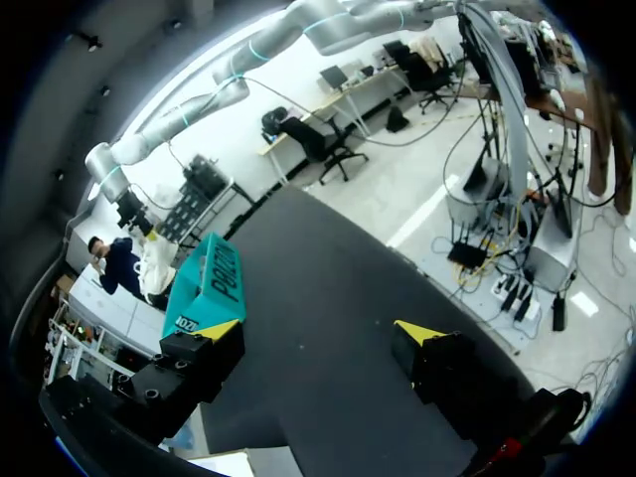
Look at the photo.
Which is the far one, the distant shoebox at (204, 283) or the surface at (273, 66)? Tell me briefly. The surface at (273, 66) is further away.
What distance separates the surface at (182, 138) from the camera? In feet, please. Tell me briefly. 7.7 ft or so.
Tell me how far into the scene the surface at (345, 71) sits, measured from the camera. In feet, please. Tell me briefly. 8.9 ft from the camera.
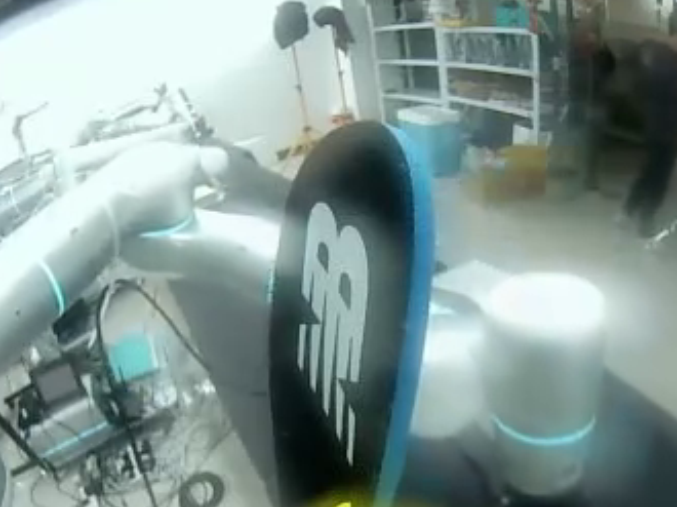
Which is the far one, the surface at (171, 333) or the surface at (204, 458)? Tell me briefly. The surface at (171, 333) is further away.
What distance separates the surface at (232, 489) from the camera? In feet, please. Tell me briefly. 4.8 ft or so.
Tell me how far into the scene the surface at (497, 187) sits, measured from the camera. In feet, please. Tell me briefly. 10.7 ft from the camera.
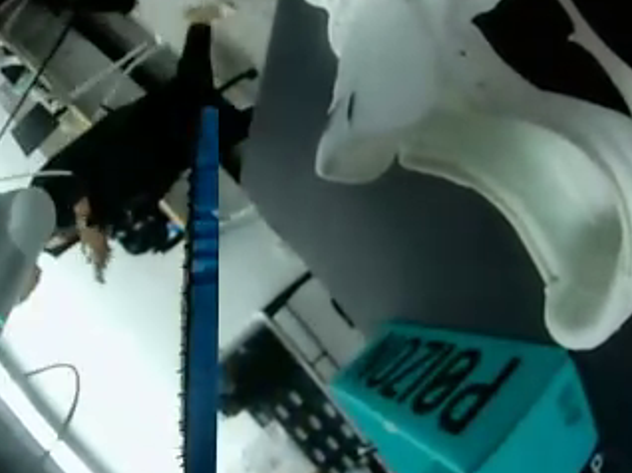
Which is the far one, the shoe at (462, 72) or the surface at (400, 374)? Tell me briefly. The surface at (400, 374) is further away.
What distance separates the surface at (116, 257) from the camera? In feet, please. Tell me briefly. 9.7 ft or so.
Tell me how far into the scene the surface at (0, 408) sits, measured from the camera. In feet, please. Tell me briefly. 6.8 ft from the camera.
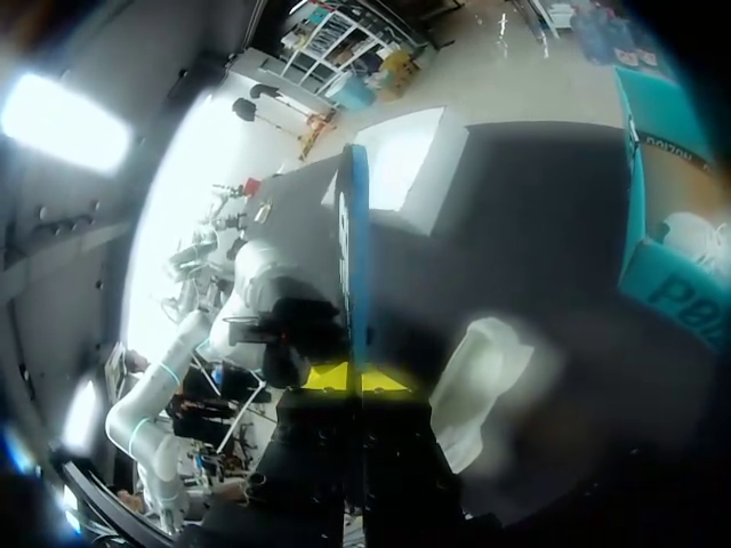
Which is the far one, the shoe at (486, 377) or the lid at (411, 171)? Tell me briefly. The lid is further away.
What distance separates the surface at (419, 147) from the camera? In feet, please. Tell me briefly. 1.4 ft or so.
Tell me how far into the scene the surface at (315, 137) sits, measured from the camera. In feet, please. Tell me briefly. 14.8 ft from the camera.
